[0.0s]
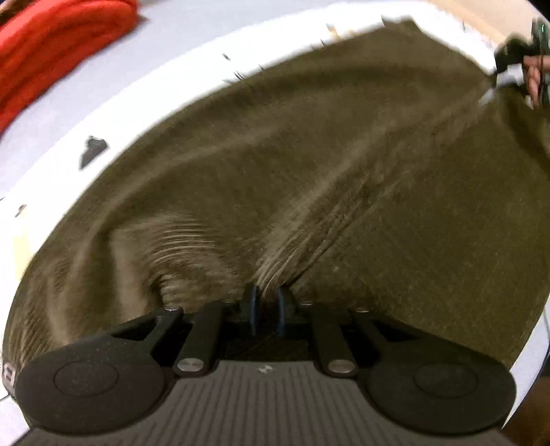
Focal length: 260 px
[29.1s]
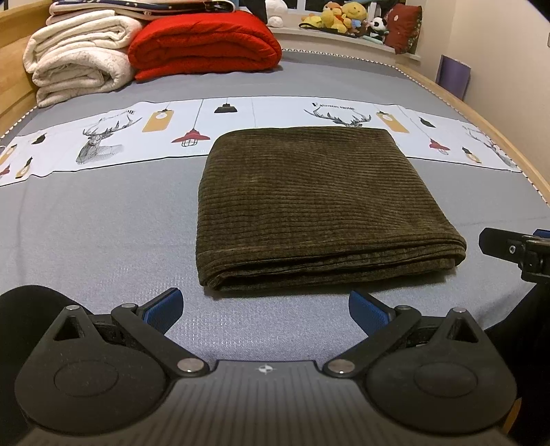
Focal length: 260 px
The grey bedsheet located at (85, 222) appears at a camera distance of 32.2 cm.
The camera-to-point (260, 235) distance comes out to 25.4 cm.
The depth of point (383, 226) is 27.2 cm.
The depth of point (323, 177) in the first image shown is 19.8 cm.
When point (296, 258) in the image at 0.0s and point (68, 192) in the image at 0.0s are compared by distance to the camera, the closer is point (296, 258) in the image at 0.0s.
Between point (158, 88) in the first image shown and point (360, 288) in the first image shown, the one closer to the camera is point (360, 288) in the first image shown.
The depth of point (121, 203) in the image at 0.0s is 19.8 cm.
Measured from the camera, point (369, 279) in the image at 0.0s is 16.8 cm away.
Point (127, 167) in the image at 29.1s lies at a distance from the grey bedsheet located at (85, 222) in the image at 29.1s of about 14.4 cm.
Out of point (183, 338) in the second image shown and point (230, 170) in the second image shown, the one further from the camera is point (230, 170) in the second image shown.
